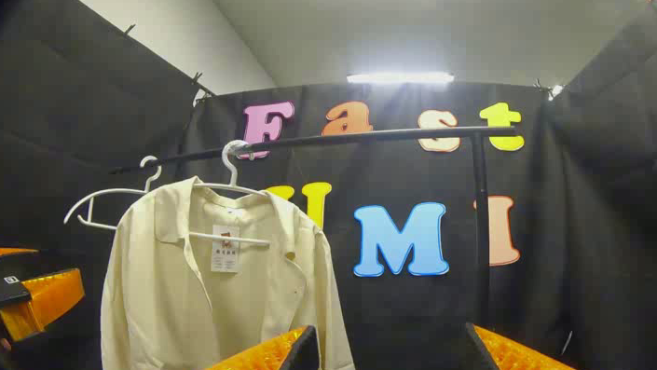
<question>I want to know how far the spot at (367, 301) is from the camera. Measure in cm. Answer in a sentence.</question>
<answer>In camera coordinates, the spot at (367, 301) has a depth of 94.9 cm.</answer>
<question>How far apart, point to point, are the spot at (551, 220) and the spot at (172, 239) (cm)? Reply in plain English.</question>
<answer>Straight-line distance, the spot at (551, 220) to the spot at (172, 239): 113.0 cm.</answer>
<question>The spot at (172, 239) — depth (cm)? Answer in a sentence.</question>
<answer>The depth at the spot at (172, 239) is 43.2 cm.</answer>
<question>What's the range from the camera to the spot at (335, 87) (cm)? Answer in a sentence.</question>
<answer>From the lens, the spot at (335, 87) is about 136.8 cm away.</answer>
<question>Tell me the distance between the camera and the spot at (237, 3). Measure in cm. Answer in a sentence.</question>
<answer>The range from the camera to the spot at (237, 3) is 193.4 cm.</answer>
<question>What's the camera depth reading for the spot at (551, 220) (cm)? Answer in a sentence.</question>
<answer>From where the picture was taken, the spot at (551, 220) is about 84.5 cm away.</answer>
